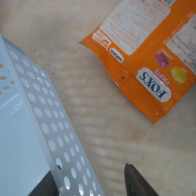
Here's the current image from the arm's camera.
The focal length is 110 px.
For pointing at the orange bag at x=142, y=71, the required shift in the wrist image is up.
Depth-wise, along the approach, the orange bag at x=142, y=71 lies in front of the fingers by 71 millimetres.
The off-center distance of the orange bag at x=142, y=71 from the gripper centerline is 57 millimetres right.
